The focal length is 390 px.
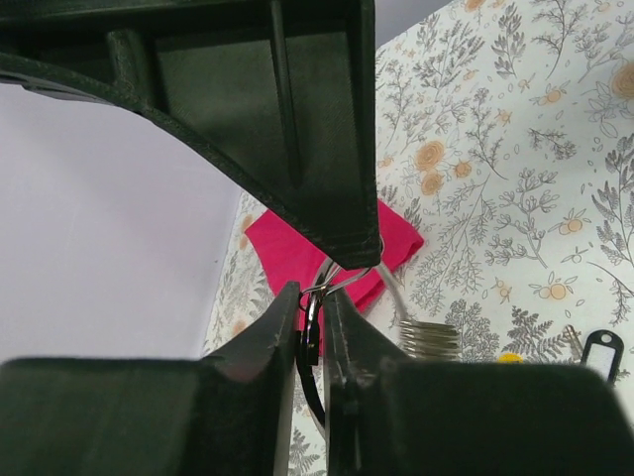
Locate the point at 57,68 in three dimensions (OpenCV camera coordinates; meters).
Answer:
(-0.061, -0.040, 0.088)

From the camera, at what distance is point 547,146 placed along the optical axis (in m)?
0.359

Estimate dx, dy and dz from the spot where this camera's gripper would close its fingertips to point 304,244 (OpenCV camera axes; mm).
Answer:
(-18, -17, 405)

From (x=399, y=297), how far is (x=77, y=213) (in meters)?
0.546

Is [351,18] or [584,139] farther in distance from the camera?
[584,139]

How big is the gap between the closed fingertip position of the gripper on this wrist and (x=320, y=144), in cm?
6.1

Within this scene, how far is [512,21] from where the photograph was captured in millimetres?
439

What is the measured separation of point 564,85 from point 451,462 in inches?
17.33

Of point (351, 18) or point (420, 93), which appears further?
point (420, 93)

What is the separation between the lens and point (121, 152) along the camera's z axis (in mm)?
693

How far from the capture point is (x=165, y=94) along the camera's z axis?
0.334 ft

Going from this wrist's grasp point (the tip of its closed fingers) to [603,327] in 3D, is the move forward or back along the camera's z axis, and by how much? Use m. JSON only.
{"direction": "forward", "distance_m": 0.132}

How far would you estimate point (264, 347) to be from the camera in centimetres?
8.3

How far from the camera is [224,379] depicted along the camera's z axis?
0.037 m

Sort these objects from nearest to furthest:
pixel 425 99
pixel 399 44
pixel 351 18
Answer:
1. pixel 351 18
2. pixel 425 99
3. pixel 399 44

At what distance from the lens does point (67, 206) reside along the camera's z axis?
62.5 centimetres

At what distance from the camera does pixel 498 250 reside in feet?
1.181

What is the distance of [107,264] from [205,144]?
25.42 inches

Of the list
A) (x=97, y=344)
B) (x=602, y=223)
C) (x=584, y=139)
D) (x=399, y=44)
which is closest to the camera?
(x=602, y=223)

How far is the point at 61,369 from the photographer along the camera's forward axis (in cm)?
3.3

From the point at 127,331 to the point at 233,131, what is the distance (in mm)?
660

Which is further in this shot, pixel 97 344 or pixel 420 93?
pixel 97 344

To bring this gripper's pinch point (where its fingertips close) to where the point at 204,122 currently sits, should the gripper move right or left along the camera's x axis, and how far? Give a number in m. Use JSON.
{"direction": "left", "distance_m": 0.028}

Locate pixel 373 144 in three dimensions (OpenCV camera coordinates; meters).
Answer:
(0.015, -0.028, 0.108)

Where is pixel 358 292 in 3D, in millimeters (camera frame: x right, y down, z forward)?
(44, 56, 443)

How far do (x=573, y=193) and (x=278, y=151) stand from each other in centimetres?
31.8

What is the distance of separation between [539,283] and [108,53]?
34.0cm
